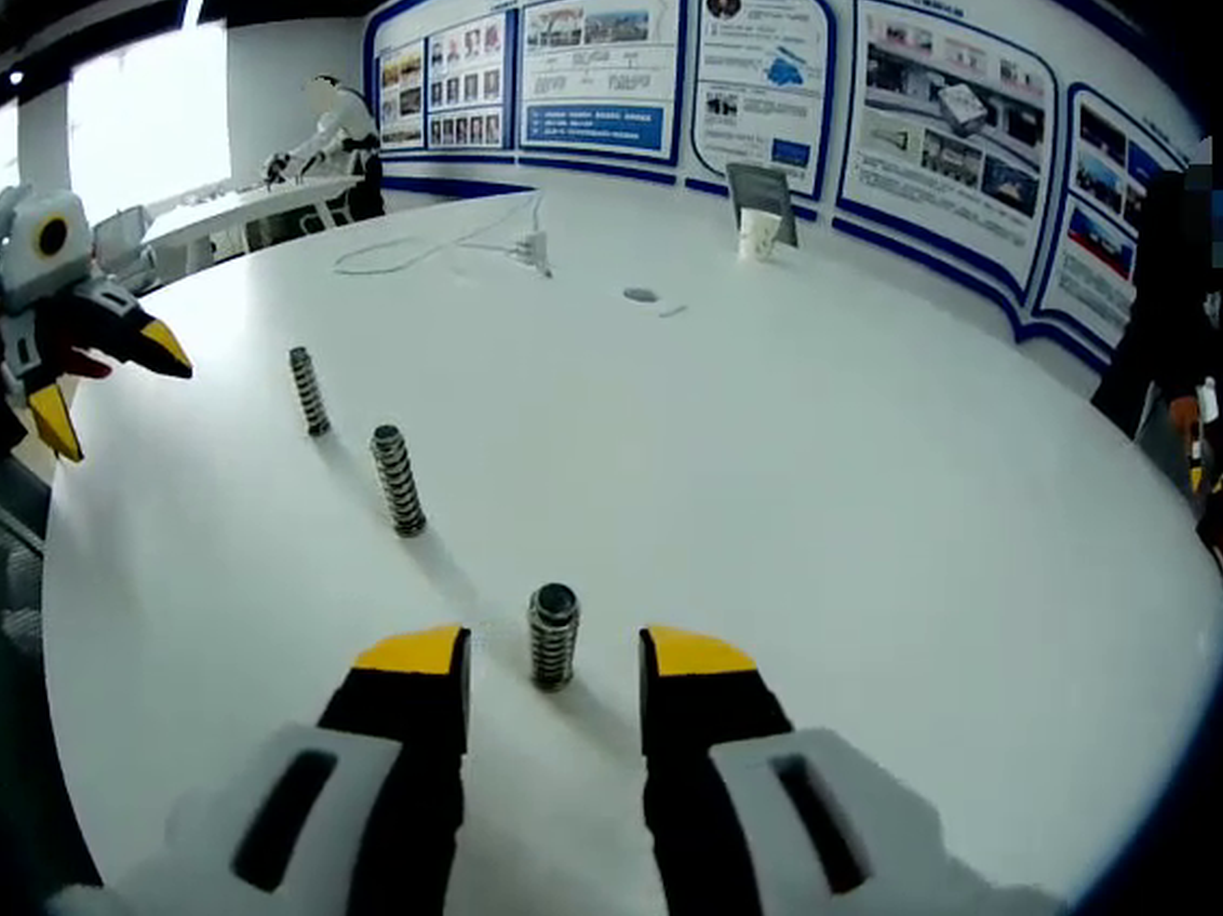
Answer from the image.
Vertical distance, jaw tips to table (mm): 46
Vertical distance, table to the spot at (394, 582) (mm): 0
